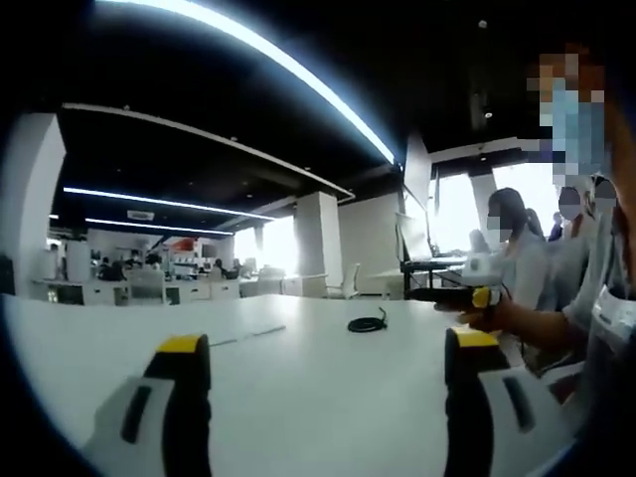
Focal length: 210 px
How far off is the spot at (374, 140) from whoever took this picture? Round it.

Approximately 274 cm.

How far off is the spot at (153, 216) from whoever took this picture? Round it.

Approximately 483 cm.

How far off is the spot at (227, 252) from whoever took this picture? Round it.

Approximately 642 cm.

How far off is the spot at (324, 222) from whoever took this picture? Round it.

Approximately 483 cm.

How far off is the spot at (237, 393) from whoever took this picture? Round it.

Approximately 22 cm.

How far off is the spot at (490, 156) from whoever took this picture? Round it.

Approximately 324 cm.

